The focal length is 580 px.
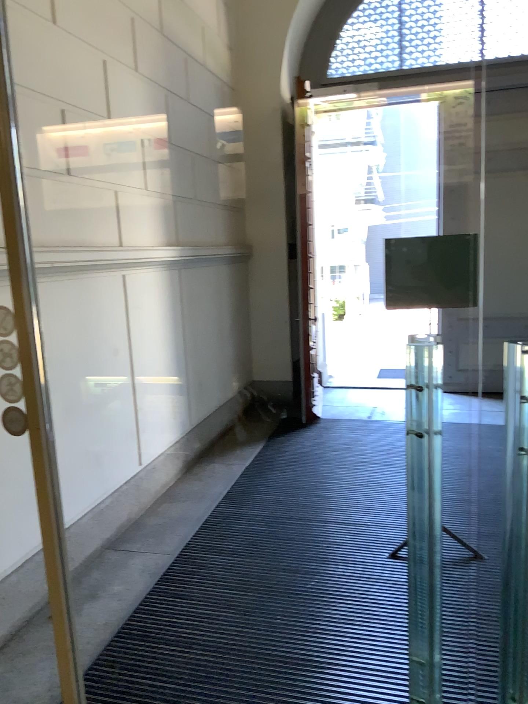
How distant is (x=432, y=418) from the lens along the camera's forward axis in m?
1.53

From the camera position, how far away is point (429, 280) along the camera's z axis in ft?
10.9

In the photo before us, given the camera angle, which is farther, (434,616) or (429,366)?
(434,616)

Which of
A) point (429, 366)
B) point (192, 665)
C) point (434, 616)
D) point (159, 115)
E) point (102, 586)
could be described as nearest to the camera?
point (429, 366)

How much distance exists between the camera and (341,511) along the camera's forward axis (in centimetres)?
396

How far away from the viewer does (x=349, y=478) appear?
4.52 metres

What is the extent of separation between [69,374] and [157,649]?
4.90 ft

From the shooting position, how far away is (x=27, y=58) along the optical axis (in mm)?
2965

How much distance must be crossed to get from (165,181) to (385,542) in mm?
2973

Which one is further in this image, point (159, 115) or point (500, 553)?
point (159, 115)

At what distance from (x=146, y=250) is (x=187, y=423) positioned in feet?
4.90

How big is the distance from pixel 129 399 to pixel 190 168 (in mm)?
2036

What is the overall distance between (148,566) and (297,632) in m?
1.02

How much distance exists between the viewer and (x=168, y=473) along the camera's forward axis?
14.7ft

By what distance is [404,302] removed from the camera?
10.9ft

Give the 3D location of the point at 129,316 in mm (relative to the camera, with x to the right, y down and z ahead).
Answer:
(-904, -189, 3955)

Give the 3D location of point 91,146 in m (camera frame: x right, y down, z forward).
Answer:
(-1.03, -1.19, 3.50)

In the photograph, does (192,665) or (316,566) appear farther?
(316,566)

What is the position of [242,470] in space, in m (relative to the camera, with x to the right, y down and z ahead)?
(-0.17, 1.03, 4.78)

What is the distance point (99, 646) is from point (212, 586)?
2.34 ft

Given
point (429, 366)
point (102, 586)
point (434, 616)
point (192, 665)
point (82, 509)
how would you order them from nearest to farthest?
point (429, 366)
point (434, 616)
point (192, 665)
point (102, 586)
point (82, 509)

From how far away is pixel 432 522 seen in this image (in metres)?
1.61

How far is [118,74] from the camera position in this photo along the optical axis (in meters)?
3.83
